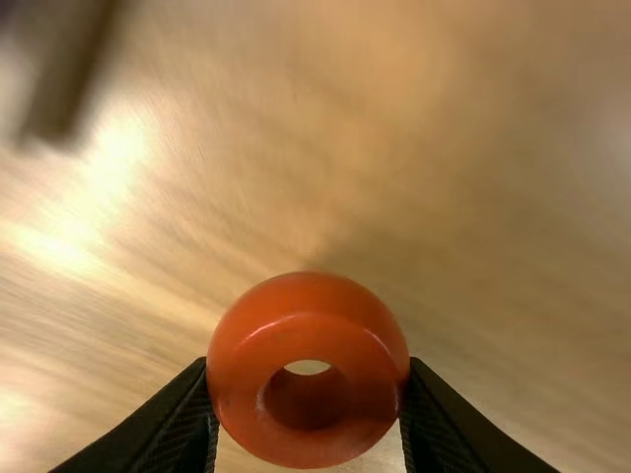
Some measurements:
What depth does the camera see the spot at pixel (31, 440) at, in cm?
13.4
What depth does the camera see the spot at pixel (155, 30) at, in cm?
10.7
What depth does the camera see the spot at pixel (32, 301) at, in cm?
12.3
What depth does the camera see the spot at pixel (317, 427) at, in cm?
8.9
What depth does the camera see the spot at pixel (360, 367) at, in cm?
8.3
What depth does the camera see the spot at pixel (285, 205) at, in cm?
12.0
